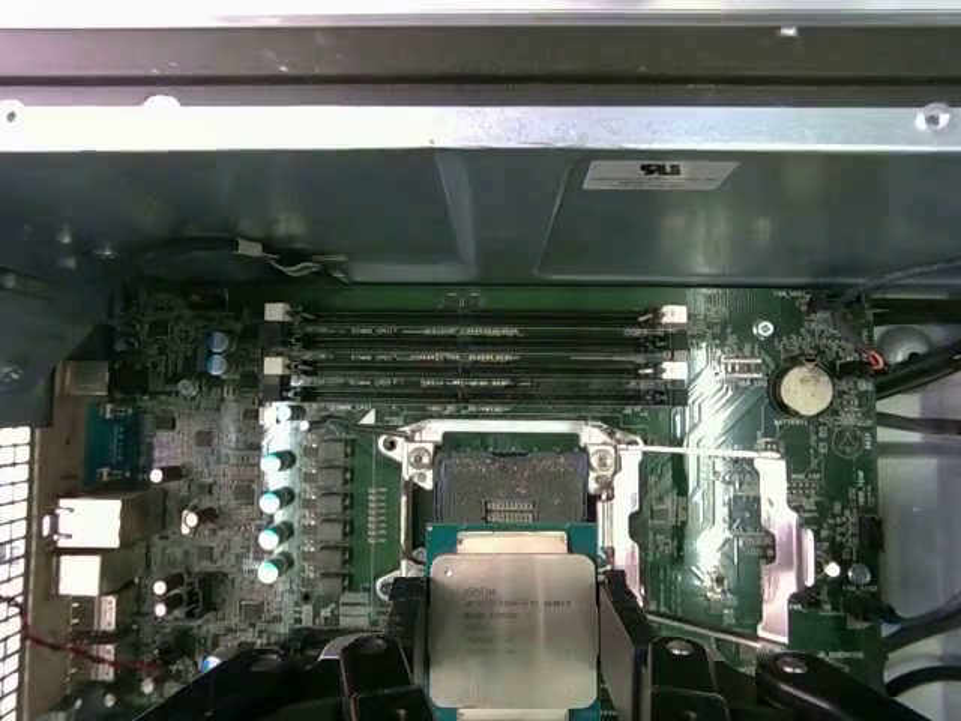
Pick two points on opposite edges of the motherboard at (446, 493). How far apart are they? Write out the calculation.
Actual size ≈ 28.3 cm
Edge pixels: (147, 502), (876, 482)
Size in the image = √((876 − 147)² + (502 − 482)²) = 729 px
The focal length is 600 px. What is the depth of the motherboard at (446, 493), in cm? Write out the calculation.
Distance = focal length × actual size ÷ size in the image = 600 × 28.3 ÷ 729 = 23.3 cm
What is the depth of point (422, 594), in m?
0.145
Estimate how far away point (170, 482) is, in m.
0.235
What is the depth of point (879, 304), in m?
0.247
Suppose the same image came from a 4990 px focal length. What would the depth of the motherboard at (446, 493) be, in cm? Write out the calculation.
Distance = focal length × actual size ÷ size in the image = 4990 × 28.3 ÷ 729 = 193.7 cm
